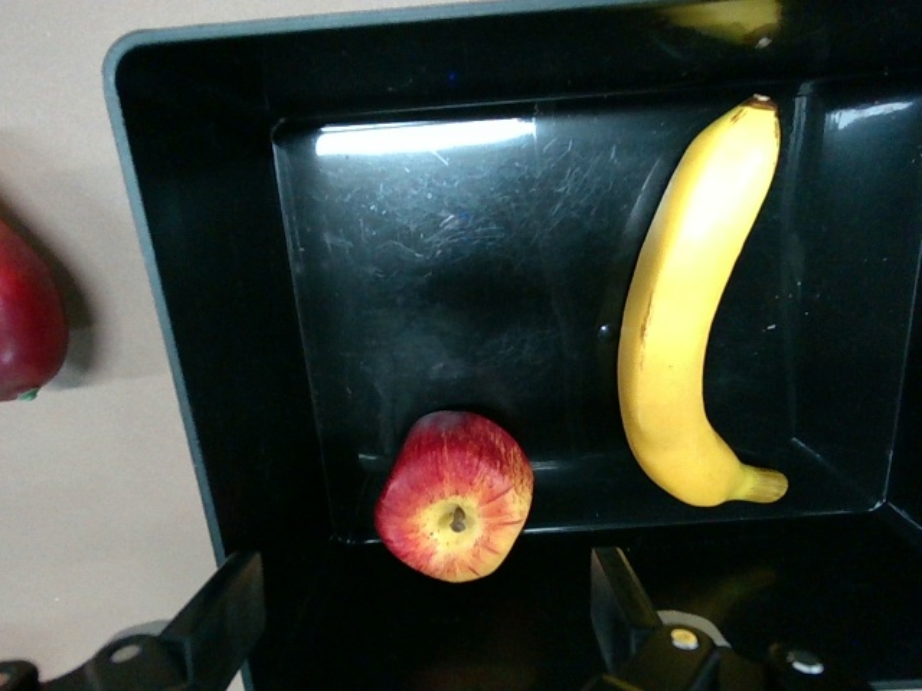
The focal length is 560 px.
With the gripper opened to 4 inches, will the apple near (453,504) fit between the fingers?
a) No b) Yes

b)

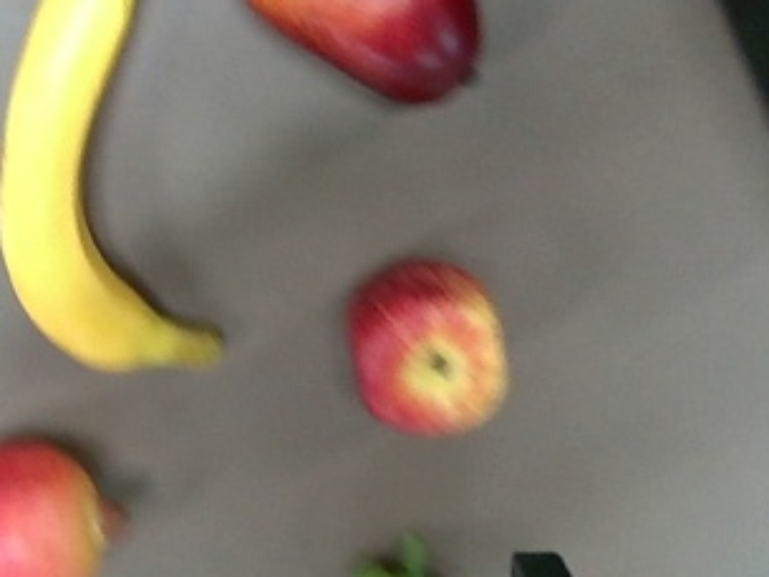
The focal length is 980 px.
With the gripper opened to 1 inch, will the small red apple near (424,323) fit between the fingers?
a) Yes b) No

b)

